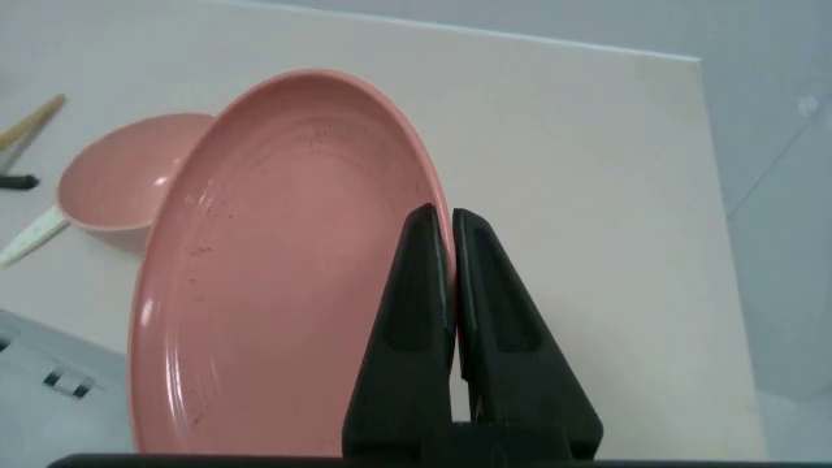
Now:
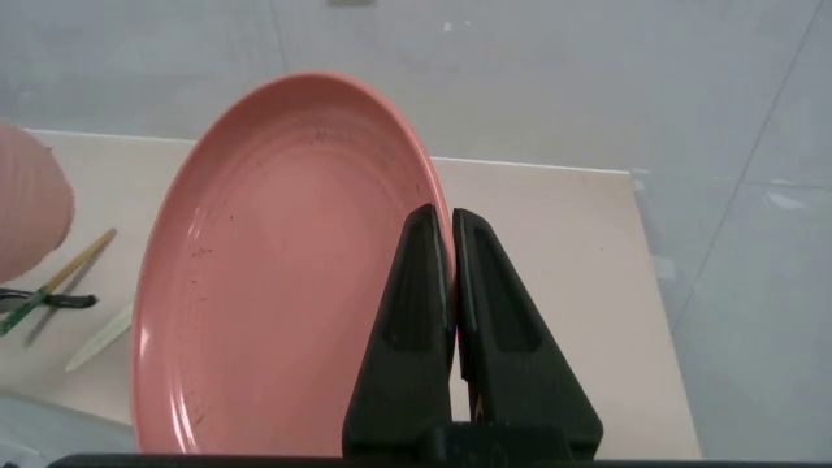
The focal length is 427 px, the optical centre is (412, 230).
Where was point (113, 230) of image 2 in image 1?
[62, 97]
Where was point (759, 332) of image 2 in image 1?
[801, 258]
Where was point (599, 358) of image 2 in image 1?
[640, 290]
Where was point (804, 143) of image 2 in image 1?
out of view
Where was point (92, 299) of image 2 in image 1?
[32, 180]
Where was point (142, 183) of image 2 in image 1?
[101, 41]
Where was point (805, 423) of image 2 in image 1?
[817, 349]
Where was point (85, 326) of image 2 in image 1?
[23, 212]
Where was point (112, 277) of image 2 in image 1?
[59, 154]
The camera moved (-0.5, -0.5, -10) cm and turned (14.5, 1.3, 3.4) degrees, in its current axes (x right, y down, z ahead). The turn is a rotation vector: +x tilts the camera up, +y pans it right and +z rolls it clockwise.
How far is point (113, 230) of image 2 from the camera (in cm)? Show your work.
In image 1: (62, 97)
Lens distortion: small
Corrected for the turn = (62, 97) rotated by (-14.5, -1.3, -3.4) degrees = (56, 228)
Disparity in x = 56 - 113 = -57 px
Pixels from centre = 56 - 412 = -356 px
Depth = (focal length * move right - pixels from centre * move ahead) / disparity = (427 * (-0.5) - (-356) * (-10)) / (-57) = (-213.5 - 3560) / (-57) = -3773.5 / (-57) = 66.2 cm
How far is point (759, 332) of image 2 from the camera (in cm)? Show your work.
In image 1: (801, 258)
Lens distortion: small
Corrected for the turn = (801, 258) rotated by (-14.5, -1.3, -3.4) degrees = (804, 345)
Disparity in x = 804 - 759 = 45 px
Pixels from centre = 804 - 412 = 392 px
Depth = (focal length * move right - pixels from centre * move ahead) / disparity = (427 * (-0.5) - 392 * (-10)) / 45 = (-213.5 - (-3920)) / 45 = 3706.5 / 45 = 82.4 cm
